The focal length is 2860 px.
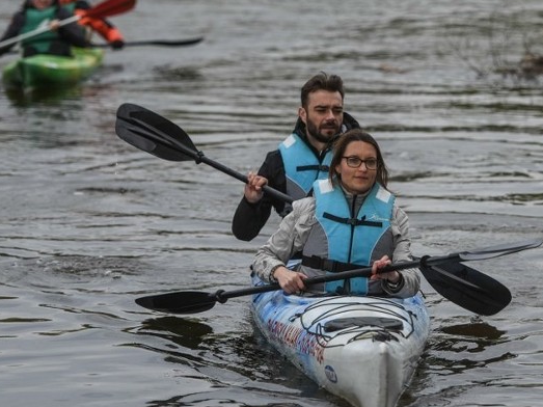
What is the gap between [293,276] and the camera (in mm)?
14447

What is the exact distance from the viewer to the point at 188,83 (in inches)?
1316

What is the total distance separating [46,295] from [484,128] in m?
9.88

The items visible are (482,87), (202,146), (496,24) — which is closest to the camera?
(202,146)

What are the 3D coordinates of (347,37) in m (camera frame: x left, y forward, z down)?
(-1.03, 38.85, -2.25)

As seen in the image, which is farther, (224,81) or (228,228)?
(224,81)

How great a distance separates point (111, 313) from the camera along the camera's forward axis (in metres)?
17.1

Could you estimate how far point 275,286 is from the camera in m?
15.1

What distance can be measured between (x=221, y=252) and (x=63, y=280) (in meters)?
1.59

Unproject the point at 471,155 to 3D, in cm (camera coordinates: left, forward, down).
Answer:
(-174, 2492, -42)

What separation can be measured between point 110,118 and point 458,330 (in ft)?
45.0

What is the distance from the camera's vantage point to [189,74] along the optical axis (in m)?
34.7

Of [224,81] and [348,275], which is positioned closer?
[348,275]

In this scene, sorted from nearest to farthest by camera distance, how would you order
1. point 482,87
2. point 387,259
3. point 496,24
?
point 387,259 < point 482,87 < point 496,24

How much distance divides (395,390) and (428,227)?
288 inches

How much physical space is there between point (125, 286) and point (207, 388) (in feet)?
12.4

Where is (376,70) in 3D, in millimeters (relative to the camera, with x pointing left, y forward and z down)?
(-1243, 33942, -1581)

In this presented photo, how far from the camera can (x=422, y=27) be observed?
4016 cm

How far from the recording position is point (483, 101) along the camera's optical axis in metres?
29.7

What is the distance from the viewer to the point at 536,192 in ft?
72.6

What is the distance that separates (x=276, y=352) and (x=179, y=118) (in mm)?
13919

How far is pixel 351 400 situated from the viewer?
1346 centimetres

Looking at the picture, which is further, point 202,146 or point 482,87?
point 482,87
